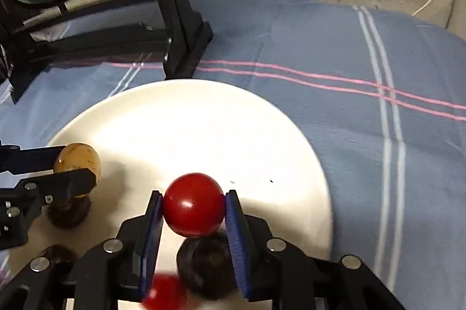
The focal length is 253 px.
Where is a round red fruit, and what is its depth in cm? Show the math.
Location: (194, 205)
Opposite edges: (192, 173), (195, 237)
Apparent size = √((195 - 192)² + (237 - 173)²) = 64 px
Real size ≈ 3.0 cm
Depth = focal length × real size / apparent size = 253 × 3.0 / 64 = 11.9 cm
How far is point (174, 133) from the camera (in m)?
0.229
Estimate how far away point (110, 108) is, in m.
0.247
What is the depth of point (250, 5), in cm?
35.7
